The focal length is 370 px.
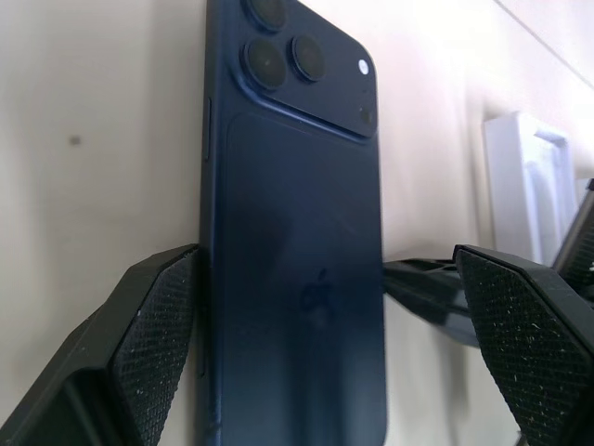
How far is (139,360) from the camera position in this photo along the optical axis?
0.204 ft

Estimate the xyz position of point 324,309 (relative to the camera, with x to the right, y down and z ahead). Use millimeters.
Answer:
(9, 27, 115)

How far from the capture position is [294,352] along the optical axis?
0.343ft

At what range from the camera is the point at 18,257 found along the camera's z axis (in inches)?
3.13

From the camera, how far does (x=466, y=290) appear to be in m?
0.097

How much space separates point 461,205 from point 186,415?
0.185 metres

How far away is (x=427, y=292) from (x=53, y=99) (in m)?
0.131

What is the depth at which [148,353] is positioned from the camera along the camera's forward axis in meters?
0.065

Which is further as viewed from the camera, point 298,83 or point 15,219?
point 298,83

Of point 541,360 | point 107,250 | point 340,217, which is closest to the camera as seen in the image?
point 541,360

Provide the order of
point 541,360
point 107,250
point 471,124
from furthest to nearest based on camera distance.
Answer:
point 471,124 → point 107,250 → point 541,360

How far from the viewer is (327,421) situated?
0.368 ft

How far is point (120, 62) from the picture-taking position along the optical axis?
0.096 metres

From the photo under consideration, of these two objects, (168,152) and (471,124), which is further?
(471,124)

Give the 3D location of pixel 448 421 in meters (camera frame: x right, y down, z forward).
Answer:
(0.077, 0.100, 0.183)

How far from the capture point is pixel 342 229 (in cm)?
12.4

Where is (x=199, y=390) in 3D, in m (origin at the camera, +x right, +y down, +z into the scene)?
(-0.024, 0.041, 0.090)

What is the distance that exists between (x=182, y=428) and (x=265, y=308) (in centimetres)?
4.1

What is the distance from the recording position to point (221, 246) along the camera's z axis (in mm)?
91

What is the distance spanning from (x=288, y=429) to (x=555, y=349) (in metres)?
0.070

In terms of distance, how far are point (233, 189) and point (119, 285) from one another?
0.037m

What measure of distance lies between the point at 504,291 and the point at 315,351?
0.184 ft

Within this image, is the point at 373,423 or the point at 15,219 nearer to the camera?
the point at 15,219
